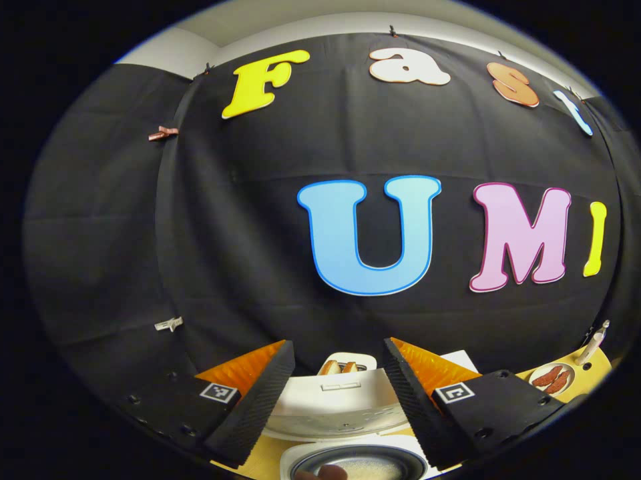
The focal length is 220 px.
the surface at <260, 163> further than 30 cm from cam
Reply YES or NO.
YES.
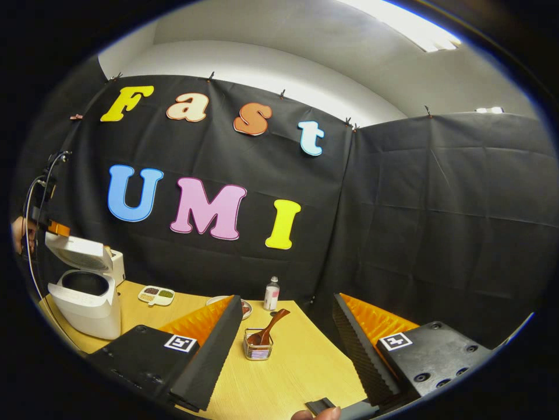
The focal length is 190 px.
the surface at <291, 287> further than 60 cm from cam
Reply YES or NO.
YES.
